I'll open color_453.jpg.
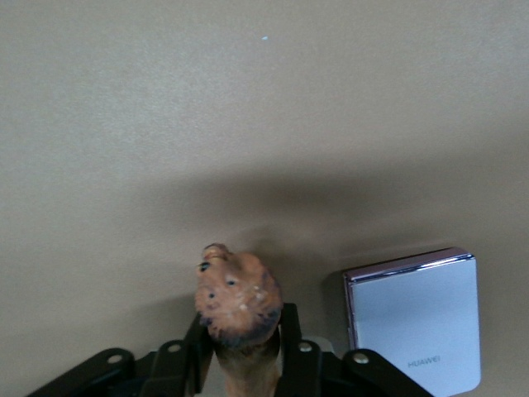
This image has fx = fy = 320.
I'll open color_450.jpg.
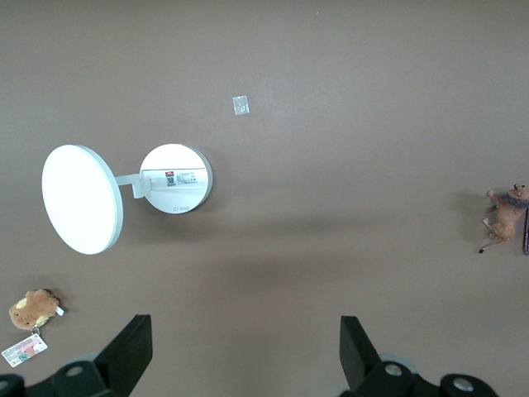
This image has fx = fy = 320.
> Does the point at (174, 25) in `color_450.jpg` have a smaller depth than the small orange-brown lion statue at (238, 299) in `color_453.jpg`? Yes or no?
no
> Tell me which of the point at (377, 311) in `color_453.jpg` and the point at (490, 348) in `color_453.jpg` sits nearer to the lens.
point at (377, 311) in `color_453.jpg`
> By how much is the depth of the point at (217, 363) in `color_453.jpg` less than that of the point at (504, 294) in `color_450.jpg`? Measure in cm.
39
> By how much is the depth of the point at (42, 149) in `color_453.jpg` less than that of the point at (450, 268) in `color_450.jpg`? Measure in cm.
41
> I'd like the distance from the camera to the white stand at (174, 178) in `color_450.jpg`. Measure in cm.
54
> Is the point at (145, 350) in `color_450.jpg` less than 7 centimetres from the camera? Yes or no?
no
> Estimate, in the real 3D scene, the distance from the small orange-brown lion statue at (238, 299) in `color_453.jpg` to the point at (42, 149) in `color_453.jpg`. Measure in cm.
13
